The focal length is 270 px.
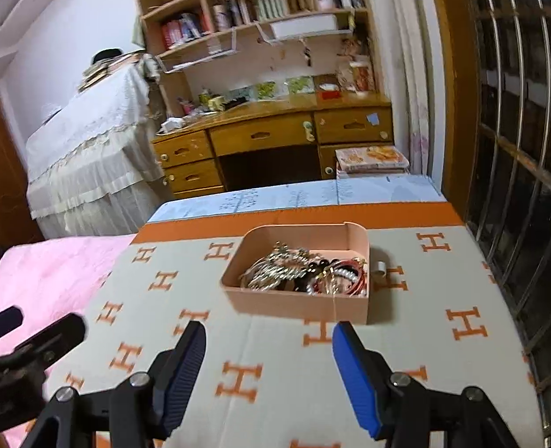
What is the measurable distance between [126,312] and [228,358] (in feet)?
0.68

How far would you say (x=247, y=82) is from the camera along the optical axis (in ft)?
5.00

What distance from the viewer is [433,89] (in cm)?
83.3

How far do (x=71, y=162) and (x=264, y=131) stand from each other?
131.3 cm

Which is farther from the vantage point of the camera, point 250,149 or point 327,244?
point 250,149

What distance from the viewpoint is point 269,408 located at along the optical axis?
0.22 meters

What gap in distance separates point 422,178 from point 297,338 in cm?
44.9

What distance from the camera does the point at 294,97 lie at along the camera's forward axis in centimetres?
139.6

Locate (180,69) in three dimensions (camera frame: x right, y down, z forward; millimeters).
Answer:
(-511, -877, 1261)

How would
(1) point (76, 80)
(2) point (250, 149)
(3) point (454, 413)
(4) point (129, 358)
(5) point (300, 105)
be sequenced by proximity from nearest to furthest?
(3) point (454, 413) → (4) point (129, 358) → (5) point (300, 105) → (2) point (250, 149) → (1) point (76, 80)

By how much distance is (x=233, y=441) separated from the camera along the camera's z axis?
0.19 m

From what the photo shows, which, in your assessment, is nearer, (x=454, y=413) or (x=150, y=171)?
(x=454, y=413)

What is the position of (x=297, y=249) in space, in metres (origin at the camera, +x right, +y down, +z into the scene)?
(0.033, 0.038, 0.406)

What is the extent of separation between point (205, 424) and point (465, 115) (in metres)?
1.01

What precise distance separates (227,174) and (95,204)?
901 mm

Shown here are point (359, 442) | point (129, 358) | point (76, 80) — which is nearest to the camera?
point (359, 442)

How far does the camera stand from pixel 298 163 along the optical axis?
4.936 ft

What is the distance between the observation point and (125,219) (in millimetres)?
1476

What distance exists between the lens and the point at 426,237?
370 mm

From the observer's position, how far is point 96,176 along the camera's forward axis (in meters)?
1.35

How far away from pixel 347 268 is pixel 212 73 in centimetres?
163.8

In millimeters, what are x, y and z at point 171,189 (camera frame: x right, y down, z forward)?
(-622, -219, 1532)

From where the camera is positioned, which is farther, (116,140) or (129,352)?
(116,140)
